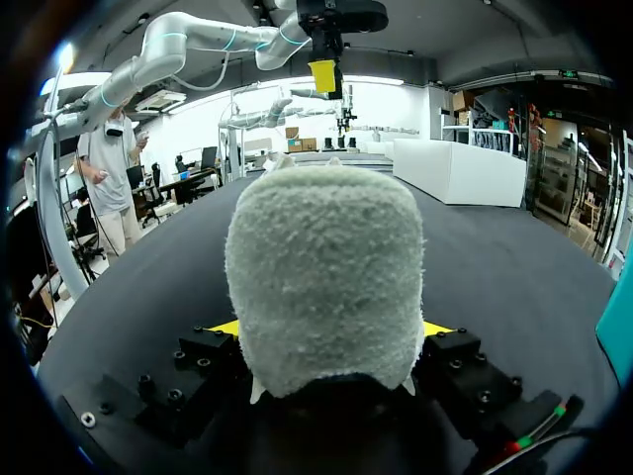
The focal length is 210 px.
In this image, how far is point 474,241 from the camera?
0.25m

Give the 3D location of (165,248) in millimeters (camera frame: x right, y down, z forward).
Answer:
(-271, 9, 261)

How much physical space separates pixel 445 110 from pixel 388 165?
4424 millimetres

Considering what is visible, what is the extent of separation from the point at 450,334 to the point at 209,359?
0.328ft

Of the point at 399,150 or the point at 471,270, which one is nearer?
the point at 471,270

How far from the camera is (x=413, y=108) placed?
389.6 cm

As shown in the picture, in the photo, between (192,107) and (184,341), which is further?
(192,107)

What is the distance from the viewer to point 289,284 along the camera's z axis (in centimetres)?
5.6

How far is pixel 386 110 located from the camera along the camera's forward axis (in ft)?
12.96

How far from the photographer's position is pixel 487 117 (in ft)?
7.44

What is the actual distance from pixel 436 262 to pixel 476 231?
0.481 ft

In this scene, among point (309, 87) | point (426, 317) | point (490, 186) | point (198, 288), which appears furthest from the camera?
point (309, 87)

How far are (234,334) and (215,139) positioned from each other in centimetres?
548.2

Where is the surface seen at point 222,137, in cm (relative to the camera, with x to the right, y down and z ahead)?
(-110.4, -107.7, 169.0)

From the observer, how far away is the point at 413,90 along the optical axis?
3.73m

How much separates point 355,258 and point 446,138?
212.07 inches

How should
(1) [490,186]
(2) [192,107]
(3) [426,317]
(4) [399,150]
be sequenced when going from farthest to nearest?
(2) [192,107]
(4) [399,150]
(1) [490,186]
(3) [426,317]

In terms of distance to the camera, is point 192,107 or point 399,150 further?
point 192,107

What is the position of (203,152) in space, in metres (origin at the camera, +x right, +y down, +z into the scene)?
(-1.328, -0.941, 1.709)

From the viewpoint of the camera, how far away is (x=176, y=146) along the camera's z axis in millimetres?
3896

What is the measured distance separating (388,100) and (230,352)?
17.235 feet

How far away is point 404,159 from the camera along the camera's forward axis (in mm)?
603

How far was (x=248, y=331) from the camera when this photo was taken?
6.2 cm
